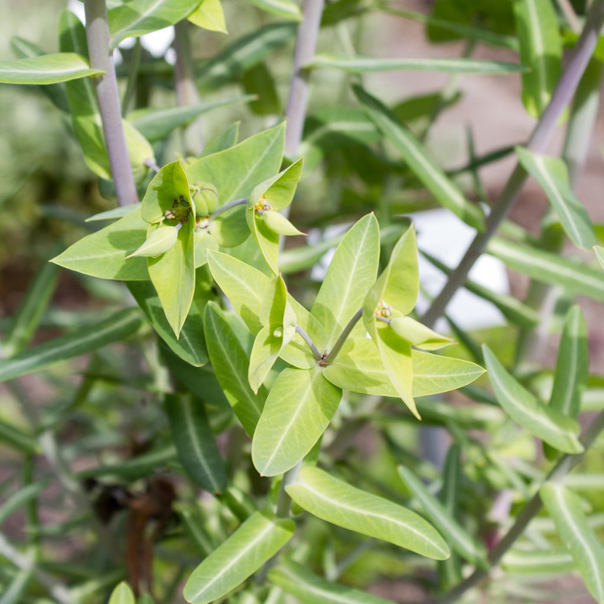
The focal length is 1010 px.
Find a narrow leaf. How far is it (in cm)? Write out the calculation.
Position in the image: (365, 513)
Endpoints: (290, 484), (448, 550)
Apparent span = √((448 - 290)² + (550 - 484)²) = 171 px
True span ≈ 5.7 cm
Distance = focal length × true span / apparent span = 1010 × 5.7 / 171 = 33.7 cm
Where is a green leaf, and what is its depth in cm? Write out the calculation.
Position in the image: (414, 65)
Endpoints: (311, 63), (525, 68)
Apparent span = √((525 - 311)² + (68 - 63)²) = 214 px
True span ≈ 8.9 cm
Distance = focal length × true span / apparent span = 1010 × 8.9 / 214 = 42.0 cm
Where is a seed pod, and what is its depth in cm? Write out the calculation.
Position in the image: (157, 242)
Endpoints: (126, 257), (177, 229)
Apparent span = √((177 - 126)² + (257 - 229)²) = 58 px
True span ≈ 1.8 cm
Distance = focal length × true span / apparent span = 1010 × 1.8 / 58 = 31.3 cm
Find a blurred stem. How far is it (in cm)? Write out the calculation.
Position in the image: (186, 85)
Endpoints: (179, 21), (195, 154)
Apparent span = √((195 - 179)² + (154 - 21)²) = 134 px
True span ≈ 6.3 cm
Distance = focal length × true span / apparent span = 1010 × 6.3 / 134 = 47.5 cm
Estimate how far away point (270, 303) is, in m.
0.299
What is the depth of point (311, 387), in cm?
32.1
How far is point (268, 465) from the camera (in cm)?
31.1
